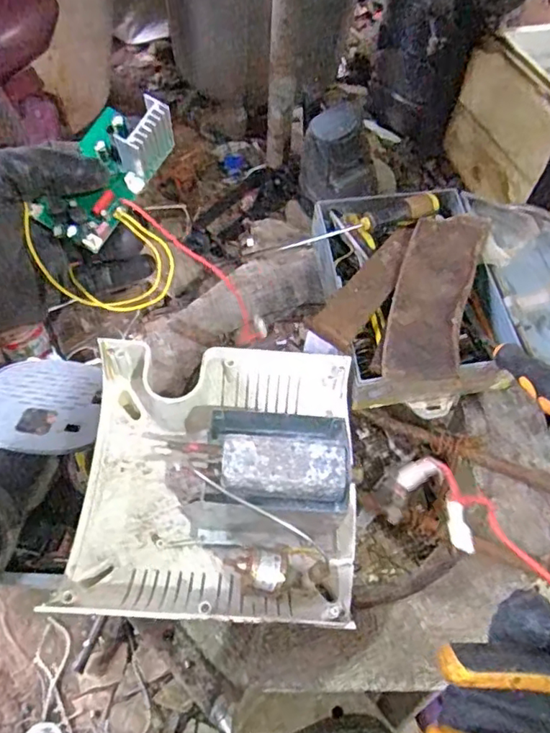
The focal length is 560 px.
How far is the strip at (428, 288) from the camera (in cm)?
50.9
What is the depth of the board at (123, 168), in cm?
33.7
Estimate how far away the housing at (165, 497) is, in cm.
43.8
